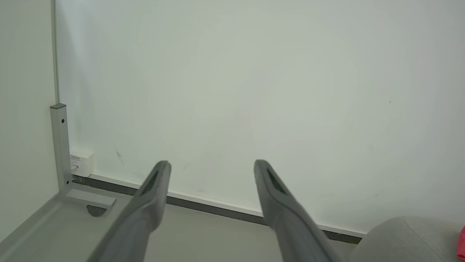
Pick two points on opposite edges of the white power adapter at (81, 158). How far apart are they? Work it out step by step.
Actual size ~ 11.1 cm
Endpoints: (81, 148), (81, 176)
Size in pixels = 176 - 148 = 28 px
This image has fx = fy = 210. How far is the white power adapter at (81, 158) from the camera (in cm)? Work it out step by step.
Distance = focal length * actual size / size in pixels = 210 * 11.1 / 28 = 83.2 cm
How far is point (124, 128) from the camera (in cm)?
76.4
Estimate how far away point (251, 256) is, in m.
0.738
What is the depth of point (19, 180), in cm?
52.0
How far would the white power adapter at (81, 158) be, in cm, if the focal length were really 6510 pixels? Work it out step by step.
Distance = focal length * actual size / size in pixels = 6510 * 11.1 / 28 = 2580.8 cm
